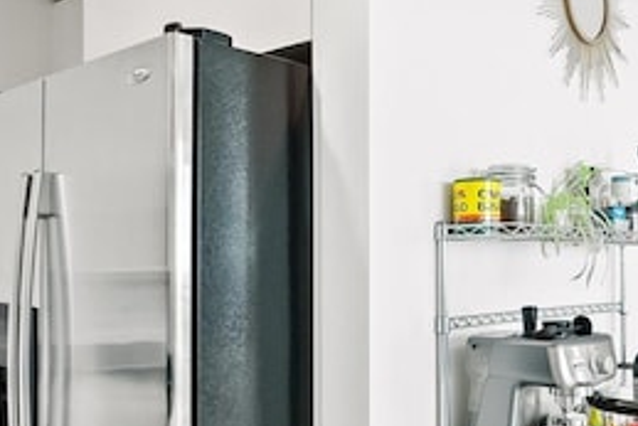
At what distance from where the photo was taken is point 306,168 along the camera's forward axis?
6.77 feet

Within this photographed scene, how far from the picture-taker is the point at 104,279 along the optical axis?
1902 millimetres

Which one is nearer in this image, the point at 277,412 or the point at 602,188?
the point at 277,412

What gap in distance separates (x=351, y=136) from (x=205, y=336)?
56cm

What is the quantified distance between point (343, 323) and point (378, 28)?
67 cm

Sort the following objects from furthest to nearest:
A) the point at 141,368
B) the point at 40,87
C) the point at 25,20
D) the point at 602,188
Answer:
the point at 25,20 → the point at 602,188 → the point at 40,87 → the point at 141,368

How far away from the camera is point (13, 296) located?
2061 millimetres

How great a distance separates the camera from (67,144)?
6.70ft

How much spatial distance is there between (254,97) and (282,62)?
0.12 metres

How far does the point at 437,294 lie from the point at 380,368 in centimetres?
27

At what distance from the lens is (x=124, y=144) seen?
188 centimetres

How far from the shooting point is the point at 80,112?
201 centimetres

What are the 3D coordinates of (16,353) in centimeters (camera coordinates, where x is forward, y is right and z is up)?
(200, -71, -33)

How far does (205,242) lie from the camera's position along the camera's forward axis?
5.98 ft

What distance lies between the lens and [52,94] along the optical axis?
211 centimetres

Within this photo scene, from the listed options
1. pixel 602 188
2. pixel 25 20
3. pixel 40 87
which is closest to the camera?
pixel 40 87

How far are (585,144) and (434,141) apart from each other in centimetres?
77

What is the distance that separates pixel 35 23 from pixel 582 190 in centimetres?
253

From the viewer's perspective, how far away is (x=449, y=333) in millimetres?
2104

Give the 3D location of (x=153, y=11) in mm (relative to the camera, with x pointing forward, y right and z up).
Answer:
(2557, -480, 582)

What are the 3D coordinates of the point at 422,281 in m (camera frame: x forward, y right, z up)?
(2.05, 0.25, -0.17)

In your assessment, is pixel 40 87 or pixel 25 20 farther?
pixel 25 20

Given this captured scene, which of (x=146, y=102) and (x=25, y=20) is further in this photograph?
(x=25, y=20)
